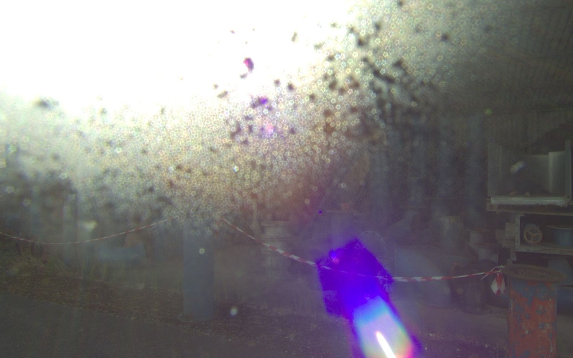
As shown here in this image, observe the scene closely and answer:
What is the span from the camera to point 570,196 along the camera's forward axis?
16.2ft

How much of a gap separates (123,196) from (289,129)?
1409 cm

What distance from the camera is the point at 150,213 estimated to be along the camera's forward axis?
745cm

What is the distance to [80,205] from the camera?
656 cm

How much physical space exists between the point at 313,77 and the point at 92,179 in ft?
29.3

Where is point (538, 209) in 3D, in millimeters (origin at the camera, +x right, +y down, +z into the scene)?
(2927, 340, 4696)

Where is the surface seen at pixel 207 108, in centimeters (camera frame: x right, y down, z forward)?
(-374, -319, 1927)

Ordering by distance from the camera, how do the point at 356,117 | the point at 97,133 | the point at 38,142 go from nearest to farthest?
the point at 38,142
the point at 97,133
the point at 356,117

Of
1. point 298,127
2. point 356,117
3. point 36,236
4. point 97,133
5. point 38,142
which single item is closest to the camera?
point 36,236

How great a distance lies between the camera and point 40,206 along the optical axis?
26.9 ft

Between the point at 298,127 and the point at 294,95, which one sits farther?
the point at 298,127

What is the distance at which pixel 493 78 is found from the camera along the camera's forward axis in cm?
1295

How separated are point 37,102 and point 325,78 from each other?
1498 cm

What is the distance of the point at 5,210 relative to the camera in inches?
322

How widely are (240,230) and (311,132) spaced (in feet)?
41.4

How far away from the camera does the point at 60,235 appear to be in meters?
7.06

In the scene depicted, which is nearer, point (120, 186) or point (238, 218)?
point (120, 186)

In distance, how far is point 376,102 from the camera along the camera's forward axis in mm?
16589

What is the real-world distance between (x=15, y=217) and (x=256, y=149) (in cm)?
1451

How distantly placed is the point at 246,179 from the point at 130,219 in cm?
1198

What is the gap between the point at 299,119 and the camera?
20.2m

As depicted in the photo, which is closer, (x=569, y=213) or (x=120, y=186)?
(x=569, y=213)

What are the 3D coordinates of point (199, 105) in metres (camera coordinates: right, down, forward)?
(-3.99, -3.22, 18.70)
